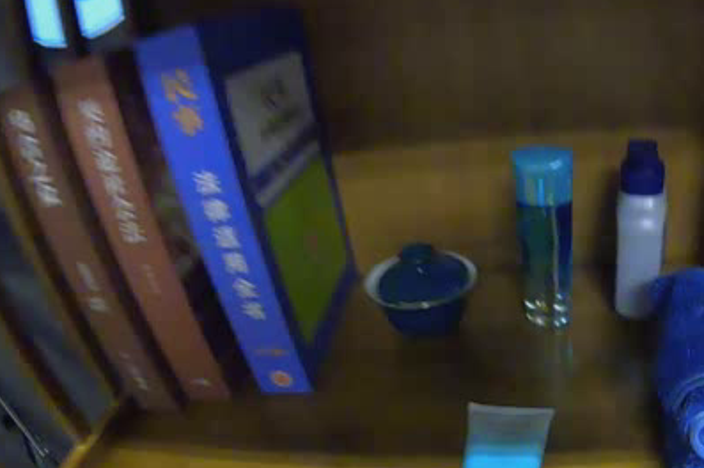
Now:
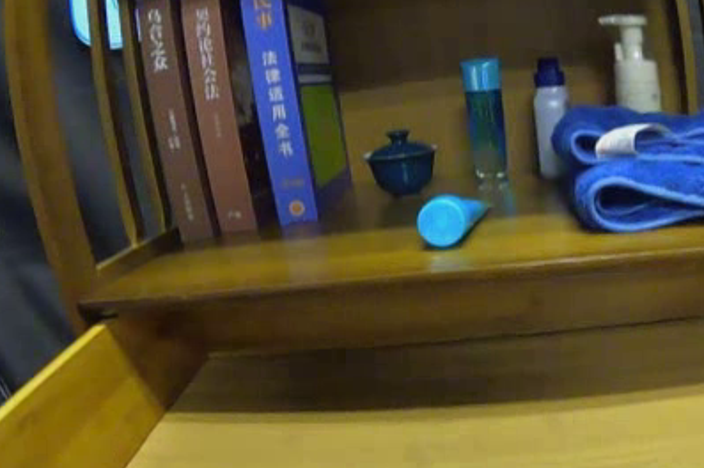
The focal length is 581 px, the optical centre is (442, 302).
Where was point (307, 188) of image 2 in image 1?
[290, 355]
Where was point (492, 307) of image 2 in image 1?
out of view
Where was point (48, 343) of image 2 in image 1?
hidden
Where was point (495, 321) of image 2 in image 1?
out of view
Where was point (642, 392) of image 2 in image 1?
out of view
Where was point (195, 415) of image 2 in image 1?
out of view
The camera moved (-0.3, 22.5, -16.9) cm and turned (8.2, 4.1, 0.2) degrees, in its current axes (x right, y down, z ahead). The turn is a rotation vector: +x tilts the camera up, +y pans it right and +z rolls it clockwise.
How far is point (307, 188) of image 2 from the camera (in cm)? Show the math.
Same point in image 1: (290, 355)
Lens distortion: too large to triangulate
Estimated depth ≈ 54.3 cm
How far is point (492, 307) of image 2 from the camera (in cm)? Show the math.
Same point in image 1: out of view, so can't triangulate
Estimated depth ≈ 49.6 cm
